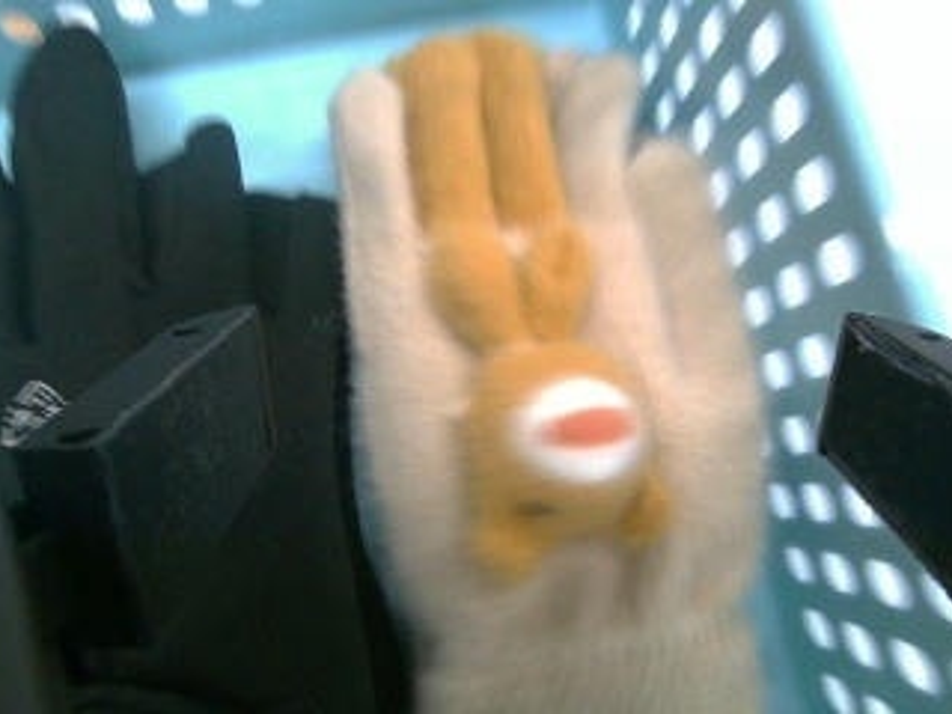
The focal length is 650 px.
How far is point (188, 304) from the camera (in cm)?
15.4
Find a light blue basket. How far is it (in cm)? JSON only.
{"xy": [870, 647], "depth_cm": 13.4}
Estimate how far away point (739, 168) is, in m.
0.146
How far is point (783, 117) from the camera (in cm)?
12.9
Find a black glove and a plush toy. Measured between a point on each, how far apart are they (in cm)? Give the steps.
Black glove: at (81, 254), depth ≈ 15.5 cm
Plush toy: at (563, 483), depth ≈ 12.7 cm
Gap across the image ≈ 12.4 cm
Depth gap = 15.5 − 12.7 = 2.8 cm
Total distance = √(gap across the image² + depth gap²) = √(12.4² + 2.8²) = 12.7 cm
